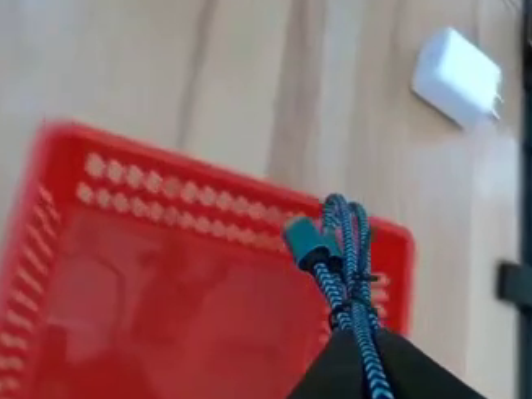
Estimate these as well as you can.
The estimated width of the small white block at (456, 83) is 57 millimetres.
